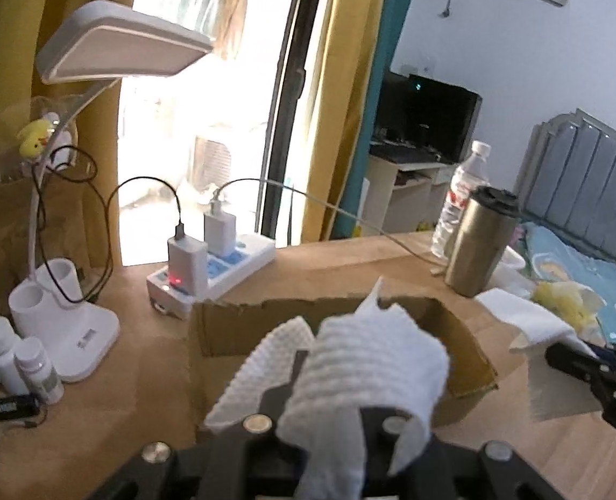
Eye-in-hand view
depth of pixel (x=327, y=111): 38 inches
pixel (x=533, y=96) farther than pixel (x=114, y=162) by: 46 inches
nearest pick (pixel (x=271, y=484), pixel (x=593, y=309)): pixel (x=271, y=484)
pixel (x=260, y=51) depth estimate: 55 inches
